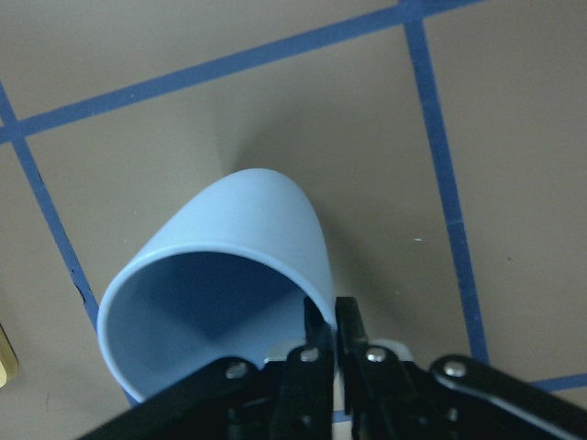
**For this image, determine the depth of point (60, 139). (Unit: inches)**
10.0

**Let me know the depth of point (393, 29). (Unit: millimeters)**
219

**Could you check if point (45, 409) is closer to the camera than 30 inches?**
Yes

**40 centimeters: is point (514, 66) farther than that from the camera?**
No

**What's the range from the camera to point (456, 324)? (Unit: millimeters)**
264

